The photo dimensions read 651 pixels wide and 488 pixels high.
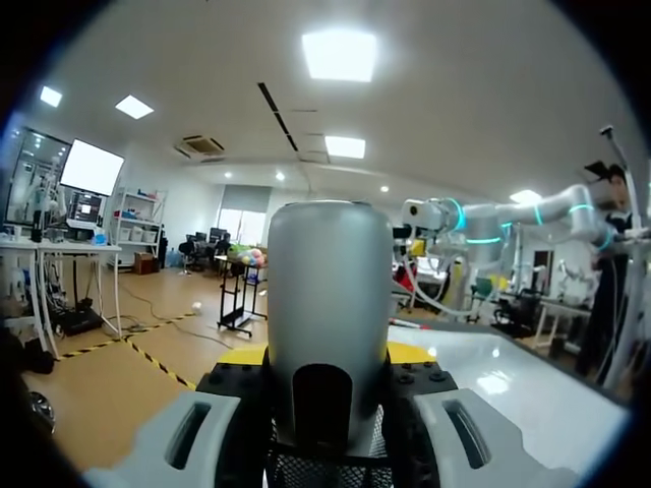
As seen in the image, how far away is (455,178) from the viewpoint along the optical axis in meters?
3.271

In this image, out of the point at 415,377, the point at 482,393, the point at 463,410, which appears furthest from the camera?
the point at 482,393

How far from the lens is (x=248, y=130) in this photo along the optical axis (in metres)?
2.774

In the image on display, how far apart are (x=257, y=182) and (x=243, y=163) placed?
101.8cm

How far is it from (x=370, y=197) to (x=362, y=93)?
3.263m

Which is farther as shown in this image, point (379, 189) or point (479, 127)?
point (379, 189)

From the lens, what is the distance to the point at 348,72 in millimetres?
1465

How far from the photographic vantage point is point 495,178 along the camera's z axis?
9.029 ft

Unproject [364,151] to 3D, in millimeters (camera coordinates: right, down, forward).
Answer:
(546, -1604, 3176)

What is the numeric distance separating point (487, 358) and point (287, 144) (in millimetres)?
3693

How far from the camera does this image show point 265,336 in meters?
2.132

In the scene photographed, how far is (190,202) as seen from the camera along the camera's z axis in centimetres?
440.3

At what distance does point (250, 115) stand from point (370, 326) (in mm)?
3171

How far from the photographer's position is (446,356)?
0.387 m

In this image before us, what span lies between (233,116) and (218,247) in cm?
289.4

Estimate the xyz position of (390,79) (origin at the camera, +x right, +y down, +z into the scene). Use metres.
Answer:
(0.571, -1.657, 1.525)

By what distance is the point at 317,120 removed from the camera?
246.3 centimetres

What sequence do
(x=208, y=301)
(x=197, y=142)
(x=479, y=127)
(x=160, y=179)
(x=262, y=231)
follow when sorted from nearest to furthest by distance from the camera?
1. (x=479, y=127)
2. (x=208, y=301)
3. (x=197, y=142)
4. (x=160, y=179)
5. (x=262, y=231)

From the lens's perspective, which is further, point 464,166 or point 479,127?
point 464,166

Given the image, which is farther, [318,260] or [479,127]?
[479,127]

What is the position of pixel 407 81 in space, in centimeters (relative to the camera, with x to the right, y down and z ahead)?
(73.7, -163.5, 149.3)

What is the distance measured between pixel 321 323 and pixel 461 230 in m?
0.596

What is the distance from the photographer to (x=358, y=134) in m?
2.698
